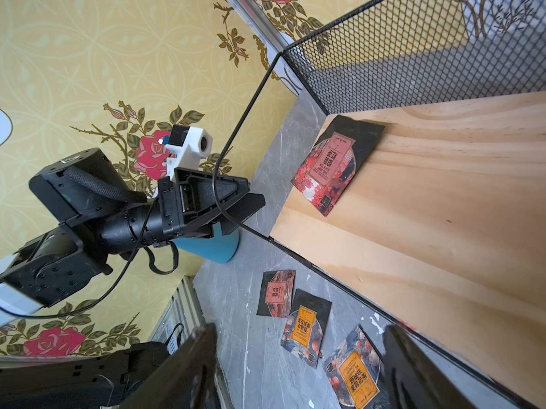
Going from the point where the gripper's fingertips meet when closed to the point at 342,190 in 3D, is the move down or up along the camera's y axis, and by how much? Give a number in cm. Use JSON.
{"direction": "up", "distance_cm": 6.3}

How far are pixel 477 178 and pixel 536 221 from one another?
3.5cm

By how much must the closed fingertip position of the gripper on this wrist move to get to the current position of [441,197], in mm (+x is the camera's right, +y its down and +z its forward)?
(98, -55, 43)

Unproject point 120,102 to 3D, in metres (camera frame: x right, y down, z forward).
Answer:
(-0.357, -0.226, 0.584)

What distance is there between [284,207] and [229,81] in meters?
0.558

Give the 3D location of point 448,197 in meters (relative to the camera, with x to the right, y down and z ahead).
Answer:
(0.110, -0.004, 0.134)

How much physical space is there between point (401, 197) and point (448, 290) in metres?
0.063

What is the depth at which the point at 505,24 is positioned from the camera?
315mm

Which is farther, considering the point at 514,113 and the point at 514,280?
the point at 514,113

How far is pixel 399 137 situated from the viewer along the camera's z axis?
0.589 feet

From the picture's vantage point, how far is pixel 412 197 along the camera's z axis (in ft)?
0.494

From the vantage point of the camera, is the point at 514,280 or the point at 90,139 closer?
the point at 514,280

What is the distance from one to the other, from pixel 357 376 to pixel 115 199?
0.346 m

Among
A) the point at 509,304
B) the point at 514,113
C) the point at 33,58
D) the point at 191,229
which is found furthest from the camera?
the point at 33,58

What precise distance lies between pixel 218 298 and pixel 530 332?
0.570 meters

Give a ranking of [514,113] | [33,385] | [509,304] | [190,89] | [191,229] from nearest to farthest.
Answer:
[509,304], [514,113], [191,229], [33,385], [190,89]

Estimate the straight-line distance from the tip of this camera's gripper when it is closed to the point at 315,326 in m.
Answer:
0.290

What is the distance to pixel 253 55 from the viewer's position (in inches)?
27.14

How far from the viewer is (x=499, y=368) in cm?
9.2

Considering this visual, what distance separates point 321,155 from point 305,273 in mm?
230

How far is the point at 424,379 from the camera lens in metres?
0.060

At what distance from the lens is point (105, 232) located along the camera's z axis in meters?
0.280

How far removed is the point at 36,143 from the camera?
54.0 centimetres

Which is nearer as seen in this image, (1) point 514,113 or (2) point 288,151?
(1) point 514,113

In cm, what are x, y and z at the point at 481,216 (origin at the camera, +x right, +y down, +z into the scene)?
(11.7, 0.6, 11.8)

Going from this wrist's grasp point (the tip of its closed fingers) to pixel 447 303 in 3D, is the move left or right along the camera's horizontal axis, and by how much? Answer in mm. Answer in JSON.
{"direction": "right", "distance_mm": 84}

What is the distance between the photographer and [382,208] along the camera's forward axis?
0.165 m
